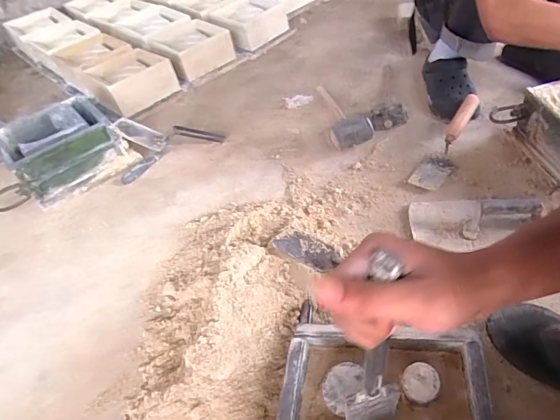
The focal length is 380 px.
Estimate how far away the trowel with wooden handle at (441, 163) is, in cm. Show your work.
Endpoints: (478, 97), (415, 186)
Physical size ≈ 25.3 cm
Size in the image = √((478 - 415)² + (186 - 97)²) = 109 px
Distance from the camera = focal length · physical size / size in the image = 380 · 25.3 / 109 = 88.2 cm
